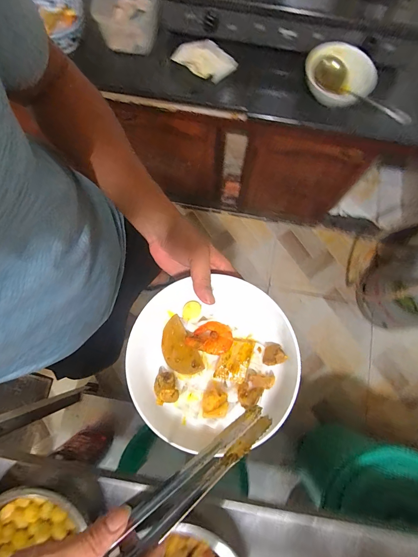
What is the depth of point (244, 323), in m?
0.321
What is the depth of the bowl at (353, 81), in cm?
75.3
